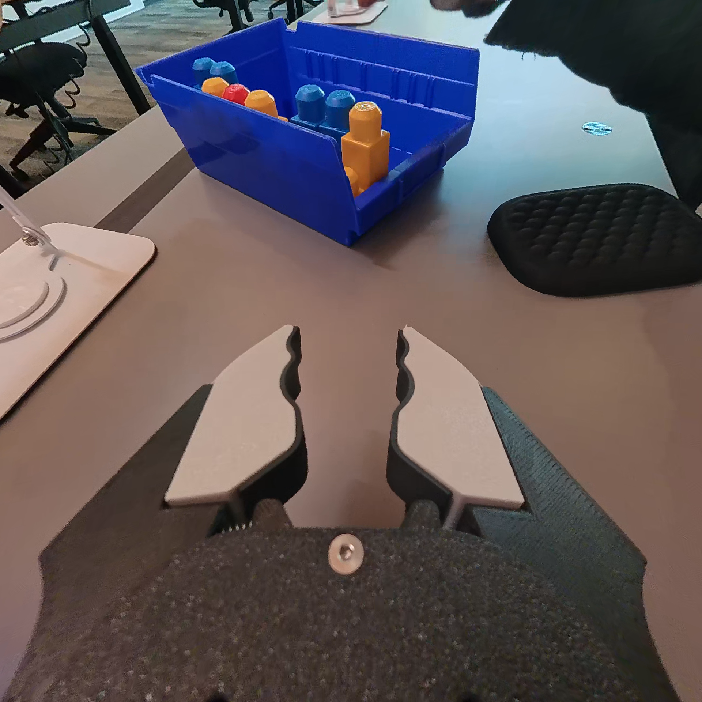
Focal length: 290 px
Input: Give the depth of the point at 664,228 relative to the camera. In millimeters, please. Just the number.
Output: 259
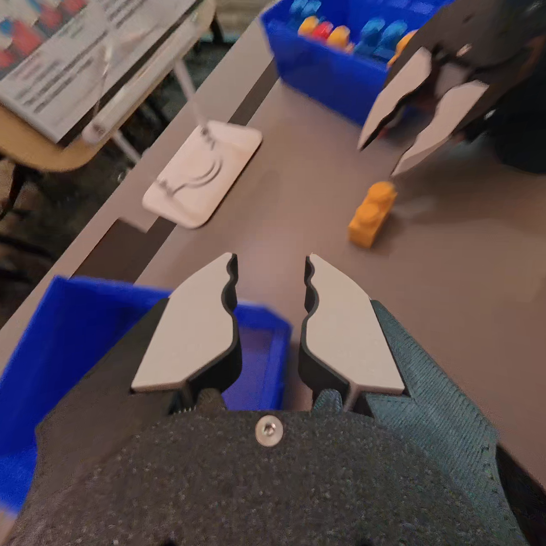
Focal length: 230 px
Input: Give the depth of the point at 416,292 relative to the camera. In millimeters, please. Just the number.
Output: 273
